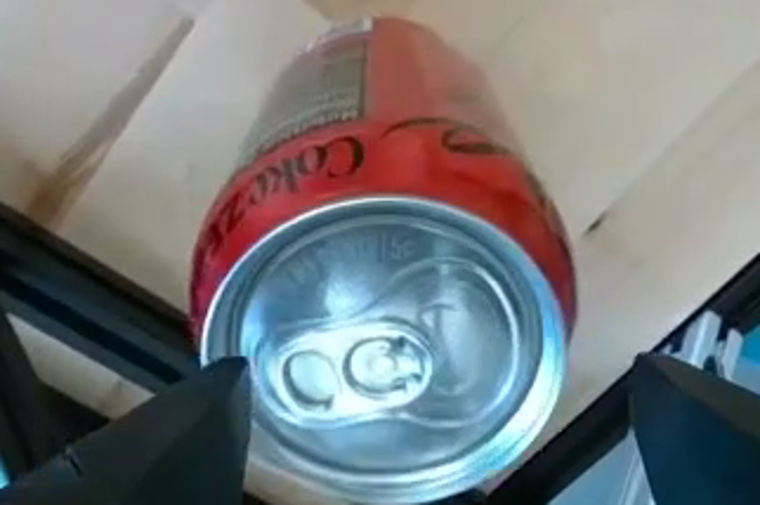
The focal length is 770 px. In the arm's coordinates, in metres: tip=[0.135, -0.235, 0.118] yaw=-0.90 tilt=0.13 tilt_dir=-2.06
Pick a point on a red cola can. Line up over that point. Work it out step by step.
Red cola can: at (385, 338)
Spot straight below the gripper: (447, 385)
Offset right in the picture ≈ -0.009 m
Offset up in the picture ≈ 0.007 m
Picture right, in the arm's axes = (cos(yaw), sin(yaw)) = (cos(-0.90), sin(-0.90)) = (0.622, -0.783)
Picture up, in the arm's axes = (-sin(yaw), cos(yaw)) = (0.783, 0.622)
Move = offset right × picture right + offset up × picture up = -0.009 × (0.622, -0.783) + 0.007 × (0.783, 0.622) = (0.000, 0.011) m
Goal = tip + move = (0.135, -0.235) + (0.000, 0.011) = (0.135, -0.224) m
Length of the move = √(0.000² + 0.011²) = 0.011 m
Lined up before moving (within 0.02 m)? 0.011 < 0.02, so yes
